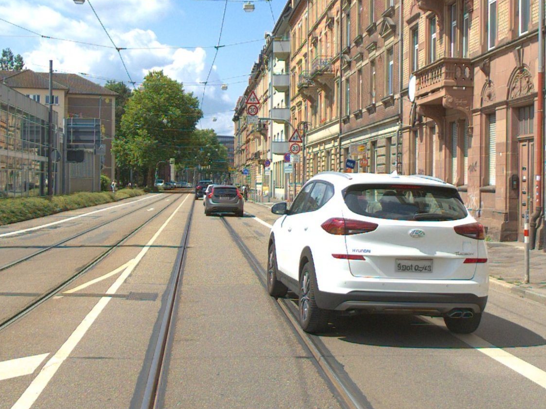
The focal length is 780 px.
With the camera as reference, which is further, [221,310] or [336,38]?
[336,38]

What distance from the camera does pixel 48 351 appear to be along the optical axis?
7026mm

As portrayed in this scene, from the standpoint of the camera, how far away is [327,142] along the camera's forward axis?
4777 cm

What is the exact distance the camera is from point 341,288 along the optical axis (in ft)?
23.8

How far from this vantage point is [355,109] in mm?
39381

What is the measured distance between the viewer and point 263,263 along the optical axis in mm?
15234

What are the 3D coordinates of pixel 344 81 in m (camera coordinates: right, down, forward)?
(3.87, -6.34, 42.32)

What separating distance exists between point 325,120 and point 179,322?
40.6 metres

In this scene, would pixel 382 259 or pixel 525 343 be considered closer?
pixel 382 259

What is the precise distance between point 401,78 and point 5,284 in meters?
21.6

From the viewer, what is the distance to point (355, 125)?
39.4m

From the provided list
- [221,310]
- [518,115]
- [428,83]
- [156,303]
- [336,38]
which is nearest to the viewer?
[221,310]

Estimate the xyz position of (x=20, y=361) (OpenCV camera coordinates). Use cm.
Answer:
(-211, 125, 656)

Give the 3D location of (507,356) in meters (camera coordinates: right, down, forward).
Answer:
(2.15, 1.33, 7.23)

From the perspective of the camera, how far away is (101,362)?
6.73 m

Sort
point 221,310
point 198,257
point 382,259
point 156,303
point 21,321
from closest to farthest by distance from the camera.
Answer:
point 382,259, point 21,321, point 221,310, point 156,303, point 198,257

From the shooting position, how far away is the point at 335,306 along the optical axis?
24.1 ft

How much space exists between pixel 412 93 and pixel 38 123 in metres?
38.8

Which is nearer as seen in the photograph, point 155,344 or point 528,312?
point 155,344

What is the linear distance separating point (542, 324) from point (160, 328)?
4.33m

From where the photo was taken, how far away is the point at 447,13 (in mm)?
24948

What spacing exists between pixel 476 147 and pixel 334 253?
15856 mm

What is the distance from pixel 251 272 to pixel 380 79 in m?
21.7
